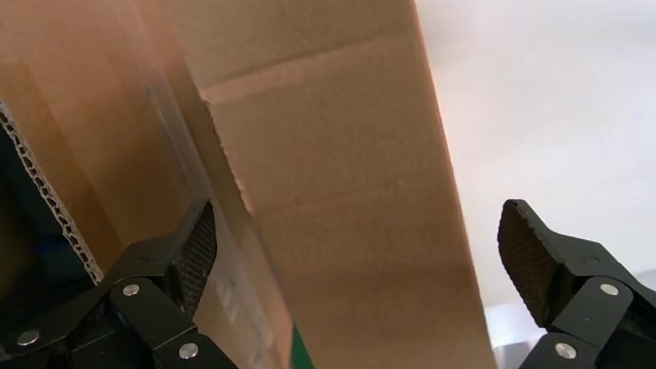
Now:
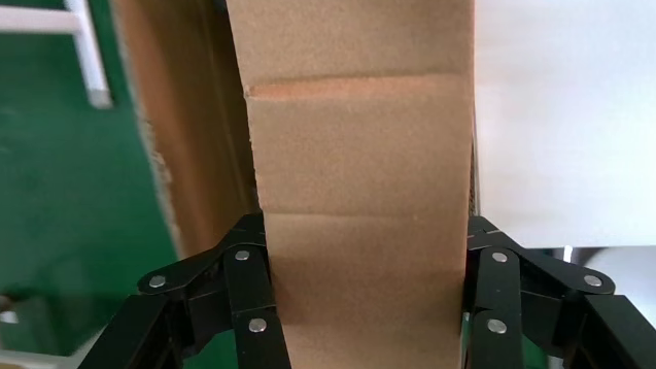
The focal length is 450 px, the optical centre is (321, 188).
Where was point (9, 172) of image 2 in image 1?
out of view
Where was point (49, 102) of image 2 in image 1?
out of view
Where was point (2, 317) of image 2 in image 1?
out of view
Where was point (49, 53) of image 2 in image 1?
out of view
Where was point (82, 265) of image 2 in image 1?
out of view
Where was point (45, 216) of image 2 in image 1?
out of view
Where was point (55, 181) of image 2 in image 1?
out of view
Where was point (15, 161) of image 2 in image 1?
out of view
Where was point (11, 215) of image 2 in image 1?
out of view
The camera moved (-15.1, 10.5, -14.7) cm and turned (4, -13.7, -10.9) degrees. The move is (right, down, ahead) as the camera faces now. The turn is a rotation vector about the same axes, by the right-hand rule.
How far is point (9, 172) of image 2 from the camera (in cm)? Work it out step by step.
Match in image 1: out of view, so can't triangulate
Estimated depth ≈ 157.0 cm
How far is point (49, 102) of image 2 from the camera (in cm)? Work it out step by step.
Match in image 1: out of view, so can't triangulate
Estimated depth ≈ 141.4 cm
